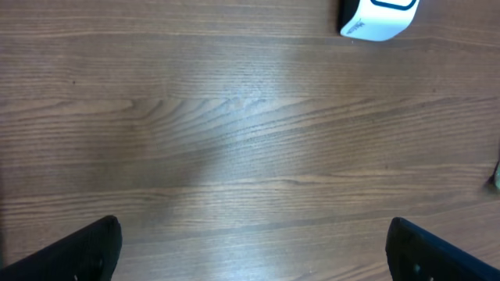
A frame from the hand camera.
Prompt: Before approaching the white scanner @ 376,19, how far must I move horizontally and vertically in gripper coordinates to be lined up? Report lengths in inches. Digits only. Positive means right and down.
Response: (+6.8, -2.7)

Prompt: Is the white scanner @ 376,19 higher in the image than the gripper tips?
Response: yes

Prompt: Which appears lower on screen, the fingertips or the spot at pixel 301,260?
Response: the spot at pixel 301,260

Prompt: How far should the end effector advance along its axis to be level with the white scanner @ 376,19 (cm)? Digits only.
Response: 31.4

